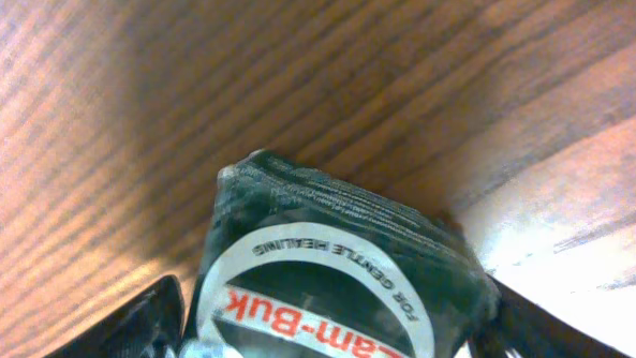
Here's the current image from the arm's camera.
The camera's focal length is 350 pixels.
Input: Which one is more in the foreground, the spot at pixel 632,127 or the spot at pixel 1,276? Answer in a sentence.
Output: Out of the spot at pixel 632,127 and the spot at pixel 1,276, closest to the camera is the spot at pixel 632,127.
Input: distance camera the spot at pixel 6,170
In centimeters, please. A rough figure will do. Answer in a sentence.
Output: The estimated depth of the spot at pixel 6,170 from the camera is 12 cm.
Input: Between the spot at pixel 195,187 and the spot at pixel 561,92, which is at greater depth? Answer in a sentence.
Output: Between the spot at pixel 195,187 and the spot at pixel 561,92, the object deeper in the scene is the spot at pixel 195,187.
